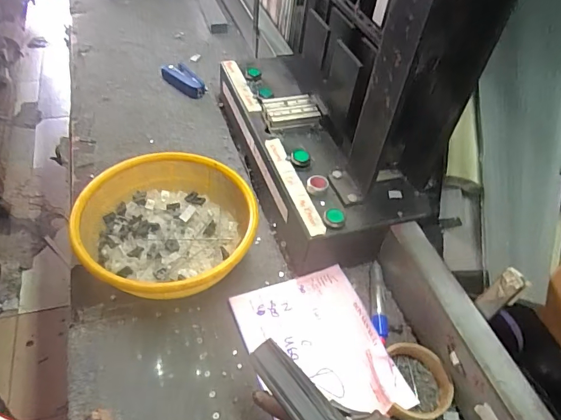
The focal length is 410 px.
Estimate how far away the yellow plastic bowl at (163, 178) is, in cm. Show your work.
Opposite edges: (68, 225), (258, 225)
Actual size ≈ 25.9 cm
Size in the image = 258 − 68 = 190 px
Depth = focal length × actual size / size in the image = 410 × 25.9 / 190 = 55.9 cm
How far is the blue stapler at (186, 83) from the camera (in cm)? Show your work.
Opposite edges: (162, 66), (203, 95)
Actual size ≈ 10.5 cm
Size in the image = √((203 − 162)² + (95 − 66)²) = 50 px
Depth = focal length × actual size / size in the image = 410 × 10.5 / 50 = 86.1 cm
